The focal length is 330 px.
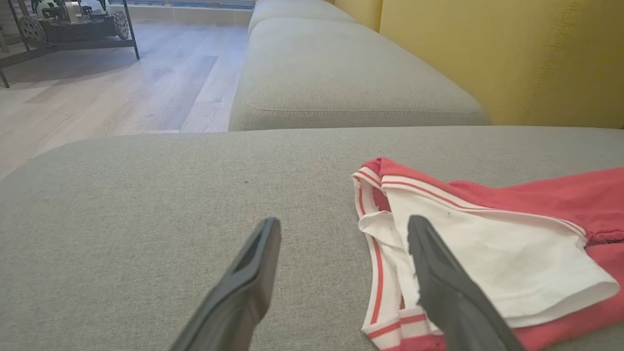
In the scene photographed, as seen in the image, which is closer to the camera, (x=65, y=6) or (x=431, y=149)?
(x=431, y=149)

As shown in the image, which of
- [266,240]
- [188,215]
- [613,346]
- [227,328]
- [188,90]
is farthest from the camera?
[188,90]

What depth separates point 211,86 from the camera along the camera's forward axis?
1.648 m

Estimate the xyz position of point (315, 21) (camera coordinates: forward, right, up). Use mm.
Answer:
(1289, 14, 621)

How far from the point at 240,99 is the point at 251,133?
9.54 inches

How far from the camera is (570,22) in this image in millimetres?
538

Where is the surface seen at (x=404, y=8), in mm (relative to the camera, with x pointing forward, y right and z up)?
(1169, 343, 626)

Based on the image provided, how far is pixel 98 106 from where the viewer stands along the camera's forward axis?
4.733 ft

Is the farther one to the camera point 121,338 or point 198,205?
point 198,205

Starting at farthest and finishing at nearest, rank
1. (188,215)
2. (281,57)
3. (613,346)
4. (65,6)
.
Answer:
(65,6) > (281,57) > (188,215) > (613,346)

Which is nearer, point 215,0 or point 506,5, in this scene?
point 506,5

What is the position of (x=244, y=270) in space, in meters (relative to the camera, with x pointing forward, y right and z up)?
(0.081, -0.016, -0.023)

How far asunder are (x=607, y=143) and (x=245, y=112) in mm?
615

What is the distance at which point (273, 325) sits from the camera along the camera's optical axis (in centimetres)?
20.4

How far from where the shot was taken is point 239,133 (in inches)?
17.72

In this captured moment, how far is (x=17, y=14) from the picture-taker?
2.062 m

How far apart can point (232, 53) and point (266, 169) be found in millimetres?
2044

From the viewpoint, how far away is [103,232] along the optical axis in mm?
274

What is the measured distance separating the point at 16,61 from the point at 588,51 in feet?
7.560

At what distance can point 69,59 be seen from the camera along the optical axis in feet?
6.493

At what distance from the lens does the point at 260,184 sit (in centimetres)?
32.3

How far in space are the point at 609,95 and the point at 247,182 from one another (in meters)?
0.762

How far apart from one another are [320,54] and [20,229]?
712 millimetres
